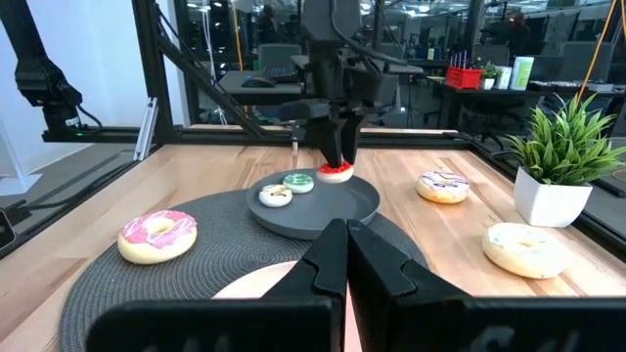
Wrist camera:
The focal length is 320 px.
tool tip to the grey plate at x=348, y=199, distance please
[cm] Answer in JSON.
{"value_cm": 38.9}
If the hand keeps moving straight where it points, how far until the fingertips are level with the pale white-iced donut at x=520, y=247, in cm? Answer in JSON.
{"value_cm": 21.1}
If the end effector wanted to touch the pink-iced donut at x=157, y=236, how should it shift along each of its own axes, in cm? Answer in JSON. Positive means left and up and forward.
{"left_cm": 18.9, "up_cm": -13.0, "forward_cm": 21.1}
